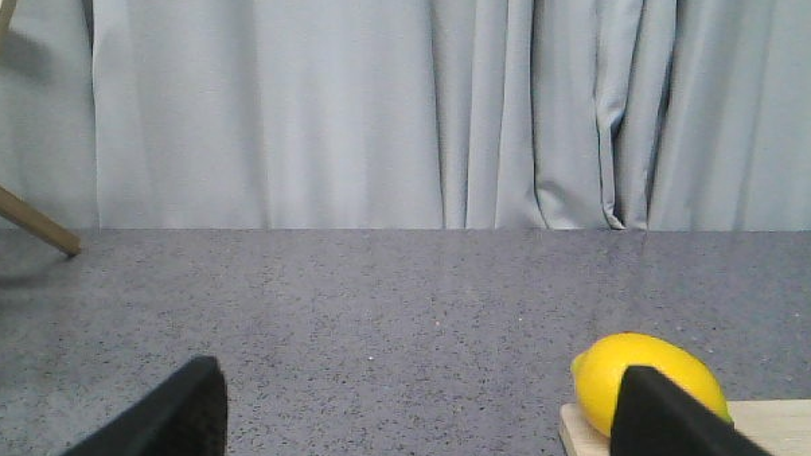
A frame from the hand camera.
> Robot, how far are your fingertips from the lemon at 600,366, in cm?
29.7
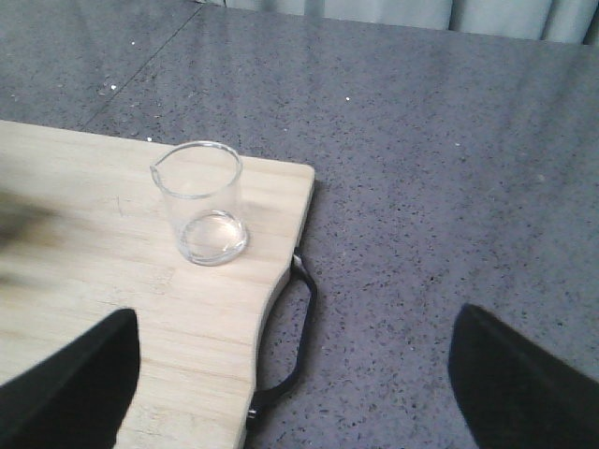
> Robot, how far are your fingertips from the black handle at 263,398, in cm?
12.4
